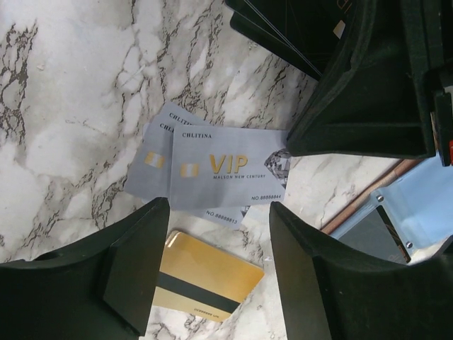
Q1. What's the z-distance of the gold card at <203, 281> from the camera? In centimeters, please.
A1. 21.5

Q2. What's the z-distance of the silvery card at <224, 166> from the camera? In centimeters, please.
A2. 18.4

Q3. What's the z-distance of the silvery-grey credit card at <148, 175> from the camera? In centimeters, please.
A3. 17.4

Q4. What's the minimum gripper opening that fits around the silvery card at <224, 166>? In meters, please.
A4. 0.055

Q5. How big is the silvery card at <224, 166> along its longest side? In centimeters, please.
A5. 8.3

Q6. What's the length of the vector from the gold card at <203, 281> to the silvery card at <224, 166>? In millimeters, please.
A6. 95

